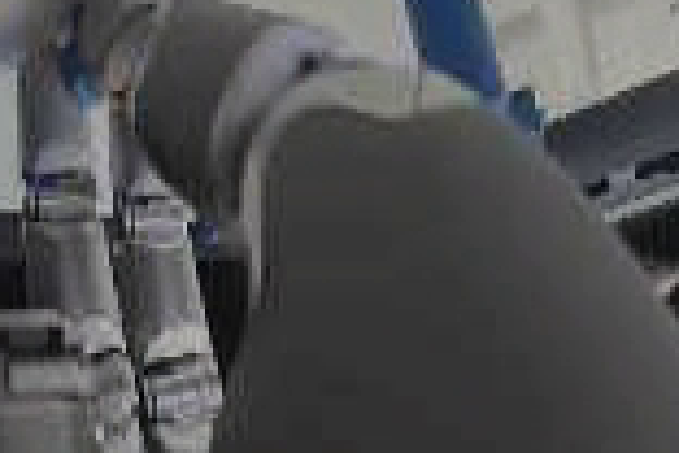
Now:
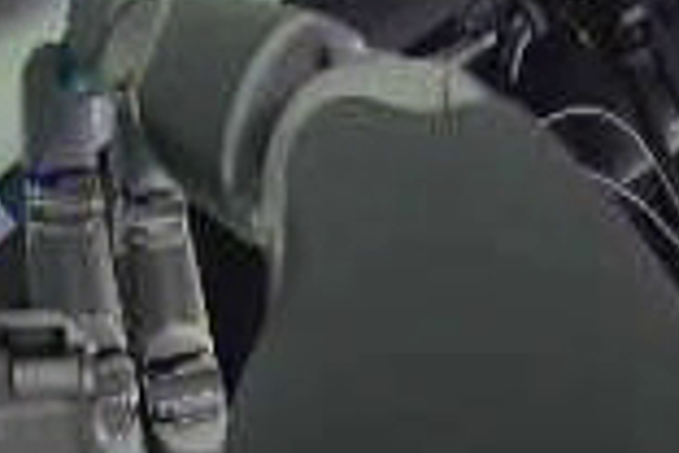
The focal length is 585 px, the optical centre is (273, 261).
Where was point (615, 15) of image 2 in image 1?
out of view
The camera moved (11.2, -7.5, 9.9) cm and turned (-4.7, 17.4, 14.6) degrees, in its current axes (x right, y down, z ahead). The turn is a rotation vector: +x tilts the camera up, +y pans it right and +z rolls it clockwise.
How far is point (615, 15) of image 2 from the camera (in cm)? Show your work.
In image 1: out of view, so can't triangulate
Depth by eye ≈ 52.7 cm
